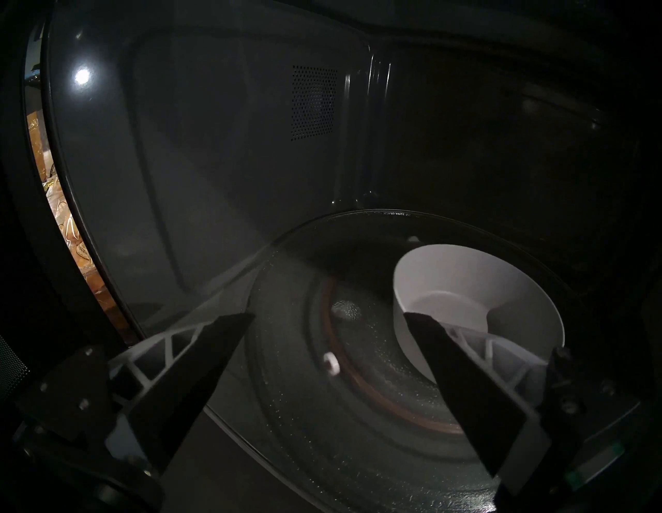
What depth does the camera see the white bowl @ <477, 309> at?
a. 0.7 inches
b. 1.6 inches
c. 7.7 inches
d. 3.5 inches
c. 7.7 inches
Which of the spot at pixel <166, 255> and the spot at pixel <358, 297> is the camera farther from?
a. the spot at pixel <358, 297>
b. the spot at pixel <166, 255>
a. the spot at pixel <358, 297>
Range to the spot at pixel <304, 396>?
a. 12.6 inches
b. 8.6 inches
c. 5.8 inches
c. 5.8 inches
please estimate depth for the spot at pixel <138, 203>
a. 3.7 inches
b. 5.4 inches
b. 5.4 inches
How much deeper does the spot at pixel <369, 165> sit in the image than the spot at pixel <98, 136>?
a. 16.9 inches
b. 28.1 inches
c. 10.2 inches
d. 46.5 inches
c. 10.2 inches
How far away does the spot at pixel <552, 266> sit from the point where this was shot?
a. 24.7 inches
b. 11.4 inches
b. 11.4 inches
